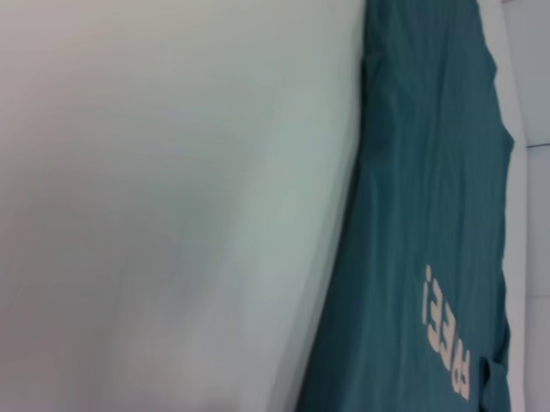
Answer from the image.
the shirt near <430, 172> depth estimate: 44cm
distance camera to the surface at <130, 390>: 14cm
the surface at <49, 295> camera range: 12cm
